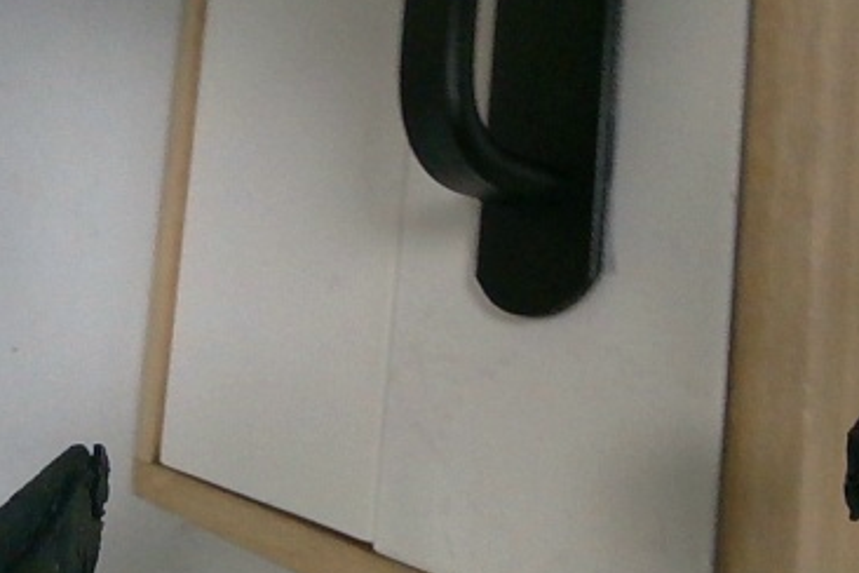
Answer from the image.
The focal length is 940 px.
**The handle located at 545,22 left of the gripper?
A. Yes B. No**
B. No

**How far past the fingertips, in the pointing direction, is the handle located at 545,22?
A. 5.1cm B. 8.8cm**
B. 8.8cm

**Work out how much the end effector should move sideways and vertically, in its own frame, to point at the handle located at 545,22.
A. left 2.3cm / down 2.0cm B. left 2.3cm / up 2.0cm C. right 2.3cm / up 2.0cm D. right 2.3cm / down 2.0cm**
C. right 2.3cm / up 2.0cm

